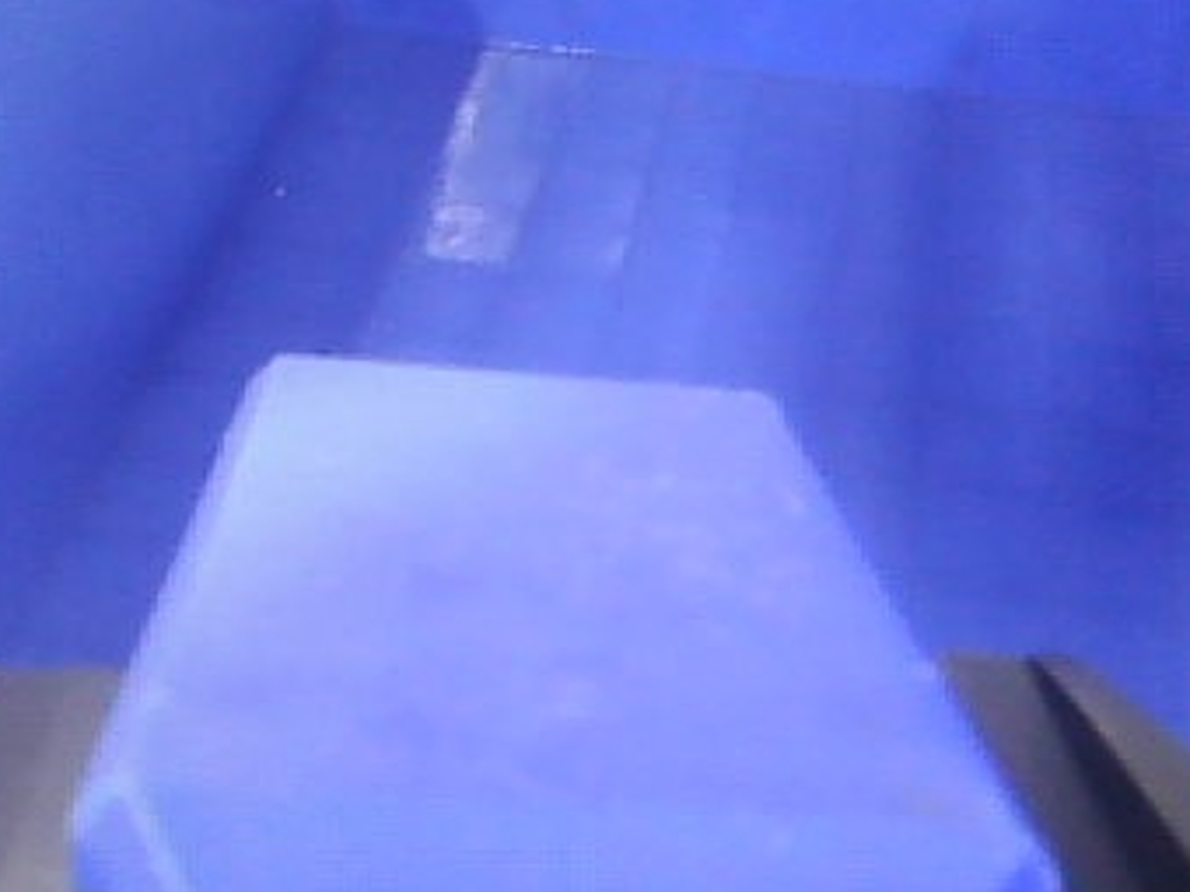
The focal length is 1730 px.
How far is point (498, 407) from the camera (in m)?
0.119
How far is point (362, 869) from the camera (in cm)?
6.7
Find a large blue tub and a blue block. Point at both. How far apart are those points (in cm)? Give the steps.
Large blue tub: pixel (1020, 19), depth ≈ 56.0 cm
Blue block: pixel (554, 841), depth ≈ 6.9 cm
Difference across the image ≈ 19.9 cm
Depth difference = 56.0 - 6.9 = 49.1 cm
Distance = √(difference across the image² + depth difference²) = √(19.9² + 49.1²) = 53.0 cm
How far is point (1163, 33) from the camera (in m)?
0.552
